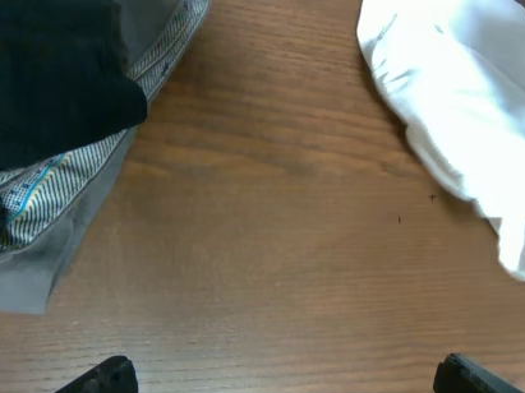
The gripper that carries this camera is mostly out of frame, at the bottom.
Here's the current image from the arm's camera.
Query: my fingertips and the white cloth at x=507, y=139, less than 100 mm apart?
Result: no
